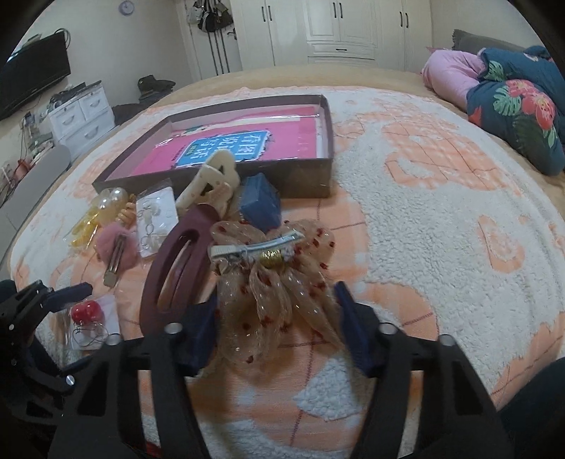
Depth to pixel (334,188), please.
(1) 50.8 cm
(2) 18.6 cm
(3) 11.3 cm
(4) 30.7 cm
2
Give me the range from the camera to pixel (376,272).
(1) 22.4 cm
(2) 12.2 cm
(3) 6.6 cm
2
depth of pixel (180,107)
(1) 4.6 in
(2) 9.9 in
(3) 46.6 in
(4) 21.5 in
4
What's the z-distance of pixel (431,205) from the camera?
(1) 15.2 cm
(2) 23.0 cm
1
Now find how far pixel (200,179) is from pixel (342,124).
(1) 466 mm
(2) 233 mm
2
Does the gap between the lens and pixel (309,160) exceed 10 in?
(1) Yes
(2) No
2
